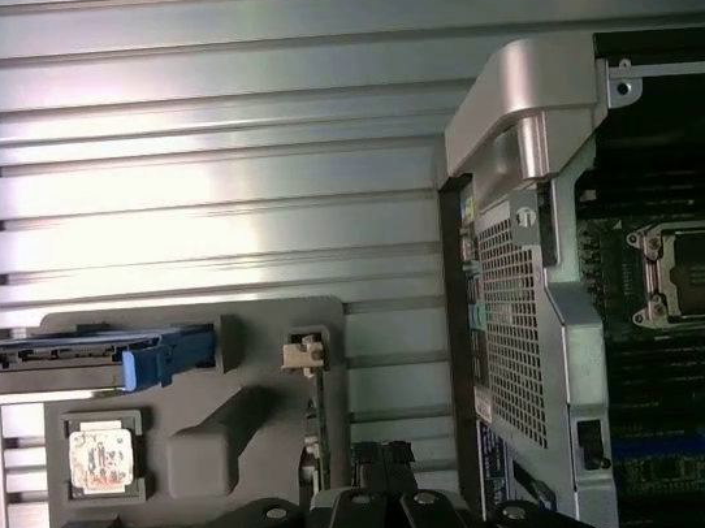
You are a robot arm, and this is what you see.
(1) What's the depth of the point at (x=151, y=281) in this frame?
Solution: 371mm
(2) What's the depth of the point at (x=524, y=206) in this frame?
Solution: 223mm
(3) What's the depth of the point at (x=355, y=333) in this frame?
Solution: 371mm
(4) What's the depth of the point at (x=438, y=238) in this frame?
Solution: 376mm
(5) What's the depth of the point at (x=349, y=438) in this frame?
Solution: 363mm
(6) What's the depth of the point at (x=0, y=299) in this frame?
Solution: 369mm
